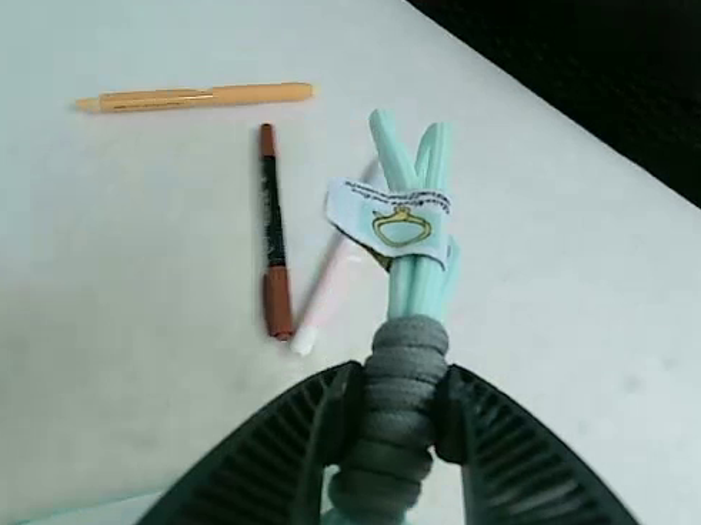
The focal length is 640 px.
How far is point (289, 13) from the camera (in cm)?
44.3
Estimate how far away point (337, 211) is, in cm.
15.5
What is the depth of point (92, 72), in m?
0.39
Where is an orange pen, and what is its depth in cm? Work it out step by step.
Location: (197, 96)
Edge pixels: (76, 104), (314, 91)
Apparent span = √((314 − 76)² + (104 − 91)²) = 238 px
Actual span ≈ 13.8 cm
Depth = focal length × actual span / apparent span = 640 × 13.8 / 238 = 37.1 cm
